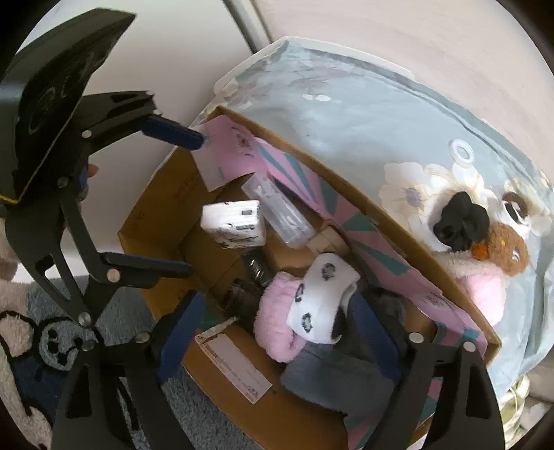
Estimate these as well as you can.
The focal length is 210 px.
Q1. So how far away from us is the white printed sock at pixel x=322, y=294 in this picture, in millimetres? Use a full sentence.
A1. The distance between the lens and the white printed sock at pixel x=322, y=294 is 149 millimetres.

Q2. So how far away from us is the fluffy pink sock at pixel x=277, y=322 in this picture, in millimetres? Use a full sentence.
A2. The distance between the lens and the fluffy pink sock at pixel x=277, y=322 is 163 millimetres.

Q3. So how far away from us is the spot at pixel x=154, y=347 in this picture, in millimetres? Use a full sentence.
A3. The distance between the lens and the spot at pixel x=154, y=347 is 61 millimetres.

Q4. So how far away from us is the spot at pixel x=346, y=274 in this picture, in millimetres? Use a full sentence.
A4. The distance between the lens and the spot at pixel x=346, y=274 is 153 millimetres.

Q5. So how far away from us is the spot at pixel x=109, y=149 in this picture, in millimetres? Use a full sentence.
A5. The distance between the lens and the spot at pixel x=109, y=149 is 236 millimetres.

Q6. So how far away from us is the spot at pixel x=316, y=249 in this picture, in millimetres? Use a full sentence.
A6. The distance between the lens and the spot at pixel x=316, y=249 is 187 millimetres.

